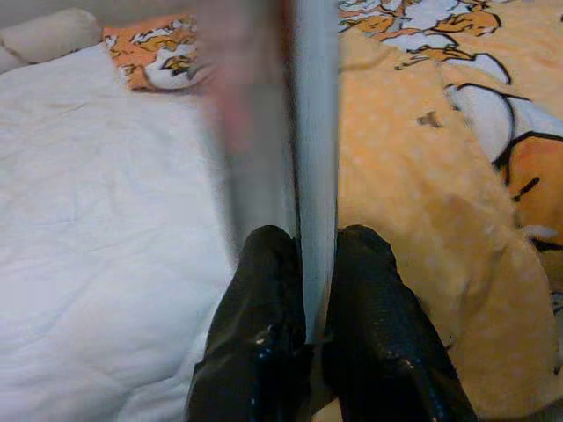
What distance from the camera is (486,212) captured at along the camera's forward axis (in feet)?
1.141

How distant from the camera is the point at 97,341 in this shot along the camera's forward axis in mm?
321

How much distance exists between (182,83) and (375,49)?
345mm

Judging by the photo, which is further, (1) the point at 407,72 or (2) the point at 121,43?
(2) the point at 121,43

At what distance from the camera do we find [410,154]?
360 millimetres

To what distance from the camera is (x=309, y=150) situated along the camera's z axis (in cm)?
6.8

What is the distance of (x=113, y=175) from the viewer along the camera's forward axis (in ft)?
1.619

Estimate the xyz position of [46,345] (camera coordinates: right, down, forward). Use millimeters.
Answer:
(-211, 122, 321)

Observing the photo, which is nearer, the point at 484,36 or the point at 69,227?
the point at 69,227

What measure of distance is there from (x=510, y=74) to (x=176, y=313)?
52.5 cm

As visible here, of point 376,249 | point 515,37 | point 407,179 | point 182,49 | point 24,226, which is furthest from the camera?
point 182,49

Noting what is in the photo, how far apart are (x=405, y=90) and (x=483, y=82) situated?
3.61 inches

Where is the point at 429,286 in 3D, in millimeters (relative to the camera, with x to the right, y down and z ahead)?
(144, 74, 346)

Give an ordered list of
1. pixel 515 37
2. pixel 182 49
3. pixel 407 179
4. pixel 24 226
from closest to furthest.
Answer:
pixel 407 179 < pixel 24 226 < pixel 515 37 < pixel 182 49

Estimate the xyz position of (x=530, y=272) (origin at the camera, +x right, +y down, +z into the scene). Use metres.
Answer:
(0.257, 0.064, 0.366)

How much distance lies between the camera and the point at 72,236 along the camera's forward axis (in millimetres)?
411

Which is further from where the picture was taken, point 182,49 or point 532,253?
point 182,49

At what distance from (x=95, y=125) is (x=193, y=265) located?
1.421 ft

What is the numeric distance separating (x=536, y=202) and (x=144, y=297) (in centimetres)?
40.1

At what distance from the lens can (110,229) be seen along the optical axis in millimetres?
408

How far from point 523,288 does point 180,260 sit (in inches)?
14.01

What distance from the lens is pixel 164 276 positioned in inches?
13.79

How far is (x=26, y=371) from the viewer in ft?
1.020
